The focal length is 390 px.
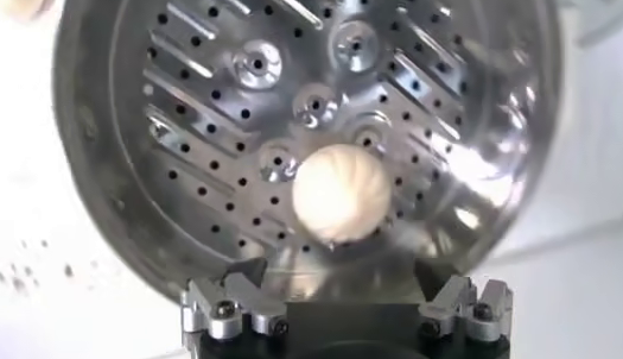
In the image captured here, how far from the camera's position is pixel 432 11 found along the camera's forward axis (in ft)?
0.92

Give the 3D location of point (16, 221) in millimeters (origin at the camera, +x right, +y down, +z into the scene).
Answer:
(-325, 46, 434)

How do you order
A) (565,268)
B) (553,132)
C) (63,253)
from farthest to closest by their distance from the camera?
(565,268) > (63,253) > (553,132)

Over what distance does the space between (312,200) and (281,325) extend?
0.14 meters

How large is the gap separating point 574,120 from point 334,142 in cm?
39.1

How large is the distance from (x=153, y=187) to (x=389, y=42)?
0.669ft

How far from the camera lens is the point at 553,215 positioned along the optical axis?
1.811ft

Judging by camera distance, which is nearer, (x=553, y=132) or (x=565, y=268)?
(x=553, y=132)

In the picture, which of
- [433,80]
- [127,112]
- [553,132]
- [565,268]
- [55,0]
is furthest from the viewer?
[565,268]

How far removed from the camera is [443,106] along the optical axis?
0.999ft

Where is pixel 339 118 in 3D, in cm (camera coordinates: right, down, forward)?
(2.2, -4.7, 29.5)

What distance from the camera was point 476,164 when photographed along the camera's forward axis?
1.026 feet

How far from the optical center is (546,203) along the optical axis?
0.54m

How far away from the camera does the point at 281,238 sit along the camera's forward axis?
32.3cm

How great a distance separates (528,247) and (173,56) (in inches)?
21.39

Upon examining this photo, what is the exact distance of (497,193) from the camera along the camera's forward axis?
277mm

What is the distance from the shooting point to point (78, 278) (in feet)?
1.54

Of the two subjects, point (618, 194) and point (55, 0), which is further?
point (618, 194)

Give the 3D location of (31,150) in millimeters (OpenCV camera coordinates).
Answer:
(-285, -30, 399)

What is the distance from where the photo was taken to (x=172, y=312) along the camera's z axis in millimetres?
502

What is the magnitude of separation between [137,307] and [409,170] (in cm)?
38.4

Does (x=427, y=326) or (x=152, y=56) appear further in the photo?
(x=152, y=56)

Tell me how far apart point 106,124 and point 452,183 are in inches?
10.40
